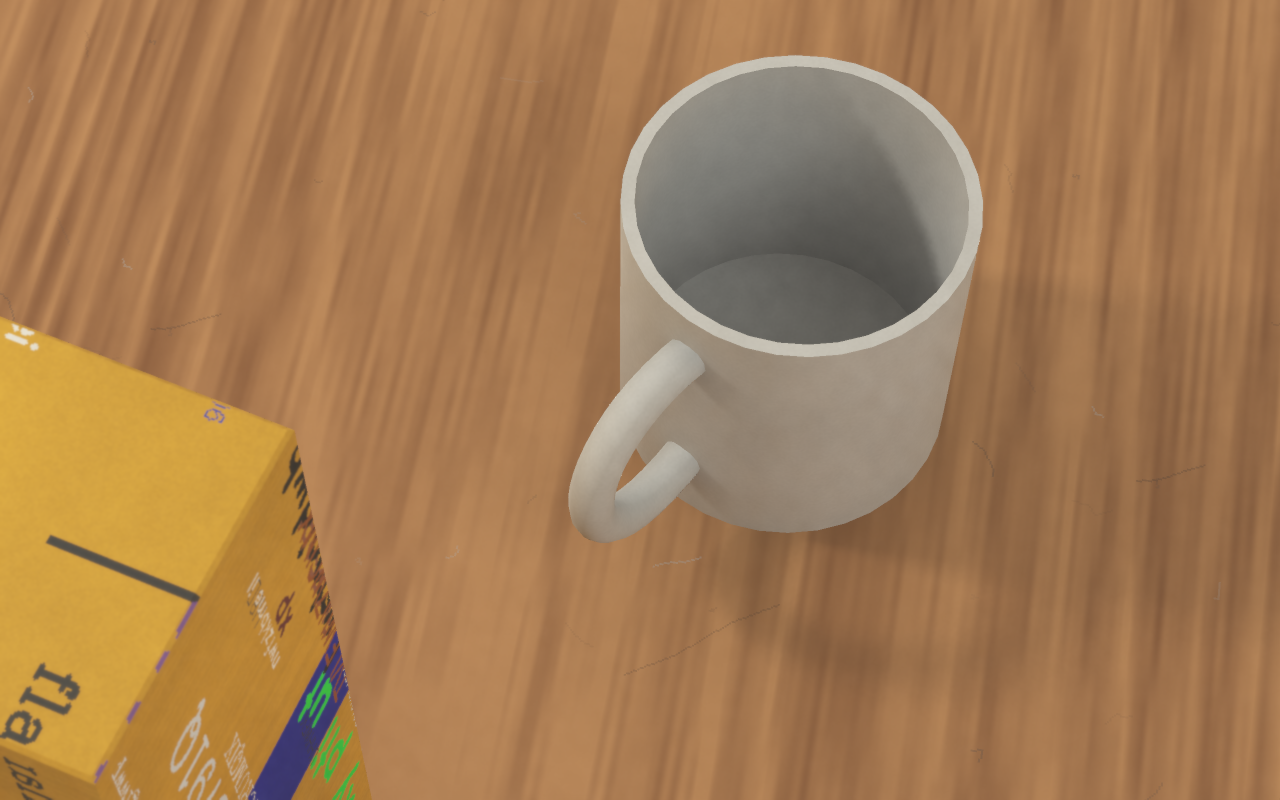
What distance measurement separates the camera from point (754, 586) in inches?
24.73

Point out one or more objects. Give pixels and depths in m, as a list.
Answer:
- mug (783, 255): 0.668 m

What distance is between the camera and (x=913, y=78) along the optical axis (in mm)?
700

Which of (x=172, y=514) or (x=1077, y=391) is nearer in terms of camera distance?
(x=172, y=514)

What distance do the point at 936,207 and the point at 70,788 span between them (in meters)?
0.282

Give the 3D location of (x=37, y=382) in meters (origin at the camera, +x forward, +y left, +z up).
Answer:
(0.422, 0.093, 0.003)

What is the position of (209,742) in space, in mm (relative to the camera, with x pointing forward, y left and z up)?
(435, 69, -55)

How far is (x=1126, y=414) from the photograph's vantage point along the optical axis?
651 mm

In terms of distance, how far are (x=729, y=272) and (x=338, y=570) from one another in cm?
12.1

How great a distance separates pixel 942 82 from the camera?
700mm

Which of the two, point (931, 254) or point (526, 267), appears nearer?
point (931, 254)

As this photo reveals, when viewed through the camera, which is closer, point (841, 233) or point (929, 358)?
point (929, 358)

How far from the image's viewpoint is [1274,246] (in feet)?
2.216

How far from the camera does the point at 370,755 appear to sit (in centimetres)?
60.7

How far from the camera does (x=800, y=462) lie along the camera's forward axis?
60.5 centimetres

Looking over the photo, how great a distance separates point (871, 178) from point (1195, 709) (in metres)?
0.141

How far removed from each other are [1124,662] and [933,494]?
0.059m

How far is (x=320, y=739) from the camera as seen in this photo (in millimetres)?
498
